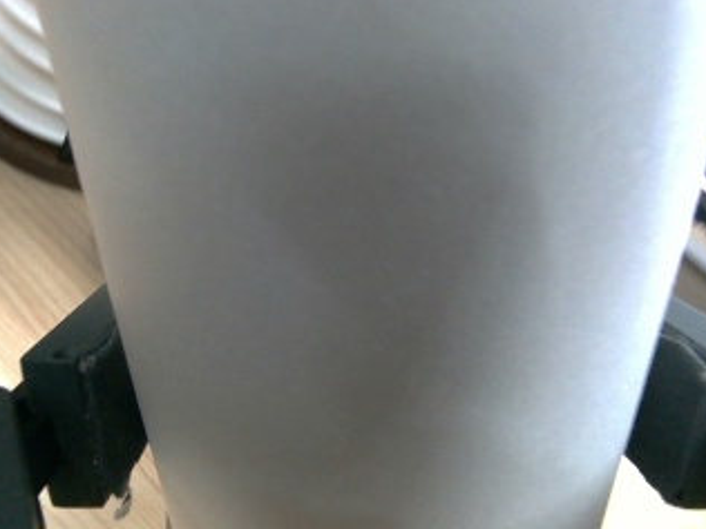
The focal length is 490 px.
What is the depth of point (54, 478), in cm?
6.8
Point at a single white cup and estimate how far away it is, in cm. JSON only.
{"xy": [394, 242], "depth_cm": 4.4}
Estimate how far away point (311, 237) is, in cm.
4.5
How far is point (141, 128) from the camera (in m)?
0.045
